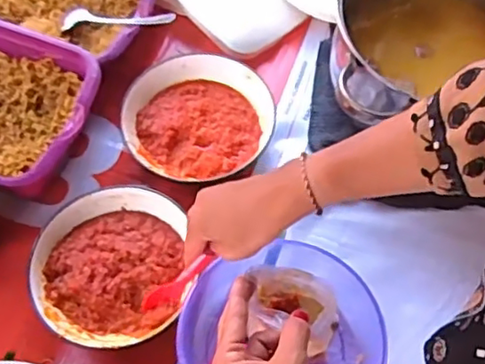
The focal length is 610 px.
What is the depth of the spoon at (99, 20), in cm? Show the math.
Edge pixels: (62, 22), (174, 13)
True span parallel to the image plane ≈ 13.7 cm
Span in the image = sqrt((174 - 62)^2 + (22 - 13)^2) = 112 px
Distance from the camera = focal length * true span / span in the image = 610 * 13.7 / 112 = 74.6 cm
